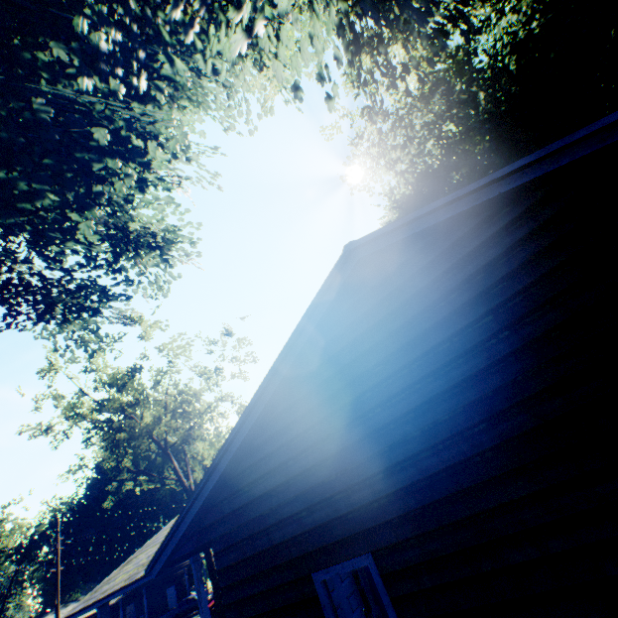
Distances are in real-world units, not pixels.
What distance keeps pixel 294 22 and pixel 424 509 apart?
395 inches

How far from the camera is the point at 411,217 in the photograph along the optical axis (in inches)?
143

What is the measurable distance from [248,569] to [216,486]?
134 cm

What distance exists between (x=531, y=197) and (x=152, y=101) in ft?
65.2

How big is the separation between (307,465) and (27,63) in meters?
13.0

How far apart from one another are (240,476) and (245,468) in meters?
0.18

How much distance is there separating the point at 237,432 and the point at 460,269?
388 cm

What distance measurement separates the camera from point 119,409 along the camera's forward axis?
2070cm

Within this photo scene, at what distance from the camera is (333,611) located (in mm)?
4112

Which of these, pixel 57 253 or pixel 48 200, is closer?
pixel 48 200

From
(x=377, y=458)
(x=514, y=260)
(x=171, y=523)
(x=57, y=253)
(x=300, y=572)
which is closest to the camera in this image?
(x=514, y=260)

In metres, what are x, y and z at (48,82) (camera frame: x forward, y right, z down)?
(10.78, -8.86, -7.68)

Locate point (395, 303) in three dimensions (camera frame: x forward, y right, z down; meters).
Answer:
(4.21, 1.15, -0.08)

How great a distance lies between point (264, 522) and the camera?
194 inches

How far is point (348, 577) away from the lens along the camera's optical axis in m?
6.99

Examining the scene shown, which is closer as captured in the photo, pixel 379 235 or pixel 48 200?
pixel 379 235

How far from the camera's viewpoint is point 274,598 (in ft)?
15.0

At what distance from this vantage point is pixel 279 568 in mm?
4615

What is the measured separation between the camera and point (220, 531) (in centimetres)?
549

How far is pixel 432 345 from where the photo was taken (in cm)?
382

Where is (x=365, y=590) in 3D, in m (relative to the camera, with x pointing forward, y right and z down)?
(6.98, 1.25, 6.20)

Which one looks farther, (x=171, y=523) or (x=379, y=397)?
(x=171, y=523)

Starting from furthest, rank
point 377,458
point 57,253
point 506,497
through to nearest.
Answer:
point 57,253
point 377,458
point 506,497
